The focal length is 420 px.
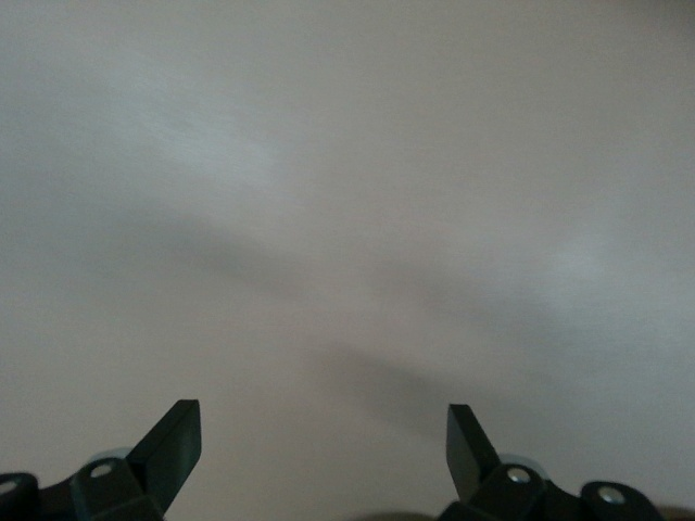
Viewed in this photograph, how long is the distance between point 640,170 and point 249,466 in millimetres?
355

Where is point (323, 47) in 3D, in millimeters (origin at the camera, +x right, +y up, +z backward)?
(-19, 147, -282)

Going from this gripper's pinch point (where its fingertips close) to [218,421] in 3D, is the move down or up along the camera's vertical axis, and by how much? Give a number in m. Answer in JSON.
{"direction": "down", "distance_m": 0.055}

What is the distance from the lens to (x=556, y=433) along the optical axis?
31.3cm

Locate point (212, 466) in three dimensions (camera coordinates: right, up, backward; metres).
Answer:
(-0.106, -0.153, -0.319)

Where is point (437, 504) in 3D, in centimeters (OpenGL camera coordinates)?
(6.6, -18.4, -32.1)

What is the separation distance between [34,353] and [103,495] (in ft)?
0.922

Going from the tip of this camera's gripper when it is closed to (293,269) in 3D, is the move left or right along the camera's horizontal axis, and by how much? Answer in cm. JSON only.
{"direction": "left", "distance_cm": 3.0}

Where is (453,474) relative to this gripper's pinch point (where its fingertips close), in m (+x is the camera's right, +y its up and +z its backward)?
(0.045, -0.008, 0.024)

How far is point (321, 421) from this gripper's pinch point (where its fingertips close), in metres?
0.160

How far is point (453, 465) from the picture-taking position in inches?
5.53

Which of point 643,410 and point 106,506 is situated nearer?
point 106,506

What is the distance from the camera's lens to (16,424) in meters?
0.316

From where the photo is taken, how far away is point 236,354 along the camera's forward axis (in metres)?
0.308

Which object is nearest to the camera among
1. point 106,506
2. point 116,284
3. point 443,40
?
point 106,506

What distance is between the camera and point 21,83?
0.286 meters

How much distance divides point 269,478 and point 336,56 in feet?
1.017

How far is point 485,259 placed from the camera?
297 mm

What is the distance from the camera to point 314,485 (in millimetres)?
320

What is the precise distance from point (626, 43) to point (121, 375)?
0.423 meters

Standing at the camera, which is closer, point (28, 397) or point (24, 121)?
point (24, 121)

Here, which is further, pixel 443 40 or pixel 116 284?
pixel 116 284

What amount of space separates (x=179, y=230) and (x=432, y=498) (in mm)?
275

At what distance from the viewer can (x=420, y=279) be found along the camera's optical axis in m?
0.300

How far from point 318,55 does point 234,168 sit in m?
0.096

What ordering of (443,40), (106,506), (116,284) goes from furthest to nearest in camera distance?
(116,284) > (443,40) > (106,506)

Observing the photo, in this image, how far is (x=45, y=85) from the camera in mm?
286
